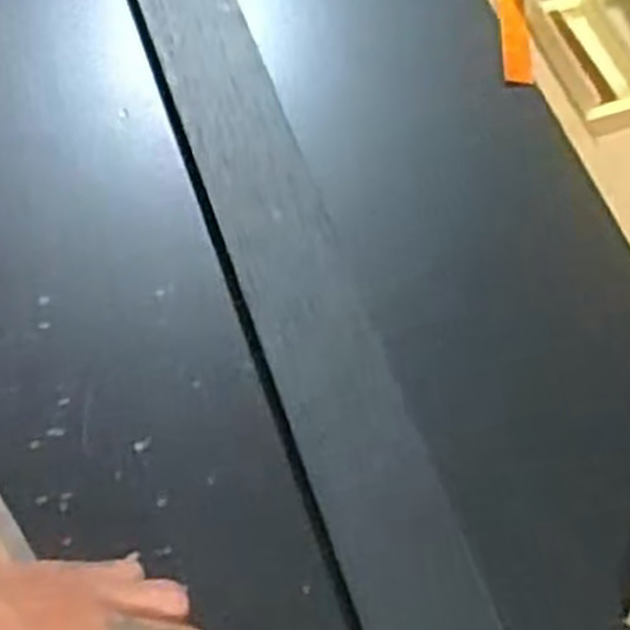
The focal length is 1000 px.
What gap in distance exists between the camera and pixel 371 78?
0.525m

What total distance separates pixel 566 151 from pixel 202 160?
0.183 metres

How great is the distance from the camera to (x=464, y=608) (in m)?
0.403

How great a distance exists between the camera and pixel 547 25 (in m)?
0.524

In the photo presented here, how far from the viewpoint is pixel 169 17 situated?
0.496 meters

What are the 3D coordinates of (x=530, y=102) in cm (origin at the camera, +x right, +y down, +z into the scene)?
(11.0, -11.0, 51.5)

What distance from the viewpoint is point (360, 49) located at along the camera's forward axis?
52.7cm

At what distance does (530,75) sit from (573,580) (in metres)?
0.247

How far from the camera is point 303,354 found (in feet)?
1.426

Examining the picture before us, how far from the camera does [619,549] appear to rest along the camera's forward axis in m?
0.428

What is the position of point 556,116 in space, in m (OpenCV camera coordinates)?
(0.121, -0.101, 0.510)

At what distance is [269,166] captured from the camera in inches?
18.56

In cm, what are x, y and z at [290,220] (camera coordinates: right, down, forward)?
(-1.2, -4.4, 46.0)

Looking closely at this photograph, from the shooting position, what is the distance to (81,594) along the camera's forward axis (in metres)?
0.359
